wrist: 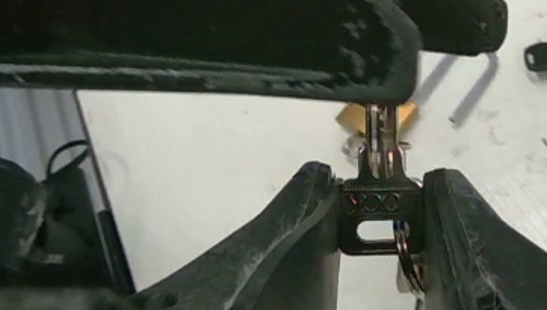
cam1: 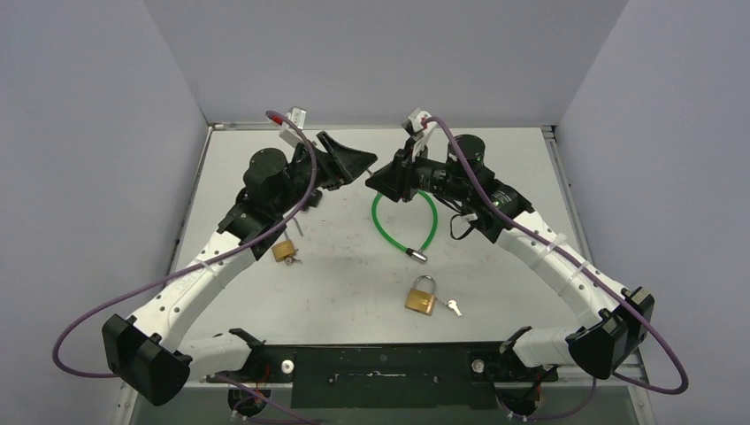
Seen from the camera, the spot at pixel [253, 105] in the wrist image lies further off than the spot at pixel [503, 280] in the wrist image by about 54.4 centimetres.
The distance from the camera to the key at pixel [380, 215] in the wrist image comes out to 13.5 centimetres.
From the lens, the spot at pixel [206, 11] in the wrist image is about 10.6 centimetres away.
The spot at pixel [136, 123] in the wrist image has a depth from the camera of 67.5 centimetres.
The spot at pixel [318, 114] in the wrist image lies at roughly 58.8 centimetres from the camera.
